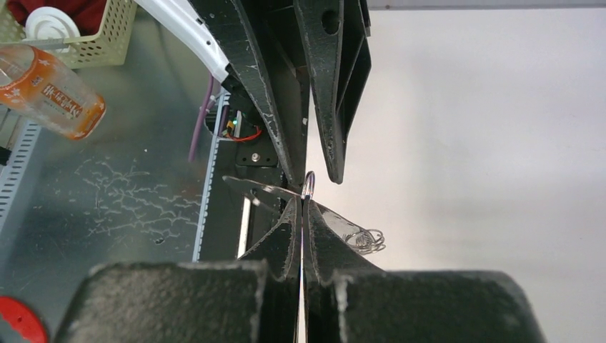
viewer distance to the surface at (198,81): 0.580 m.
viewer distance to the surface at (323,96): 0.143 m.
viewer distance to the surface at (579,172): 0.483 m.
viewer distance to the surface at (59,123): 0.495 m.
viewer distance to the surface at (249,100): 0.429 m.
viewer distance to the surface at (364,111): 0.543 m.
camera-to-surface at (469,233) distance: 0.460 m.
